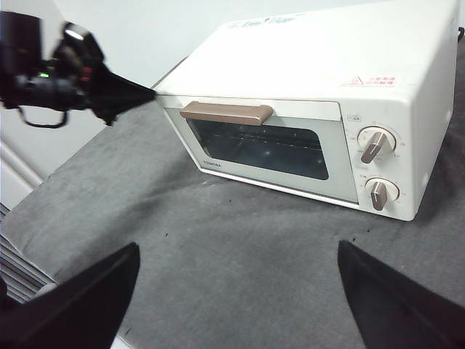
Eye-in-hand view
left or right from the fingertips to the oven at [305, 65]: right
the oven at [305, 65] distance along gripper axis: 300 mm
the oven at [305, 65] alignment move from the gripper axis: right 78 mm, then up 51 mm
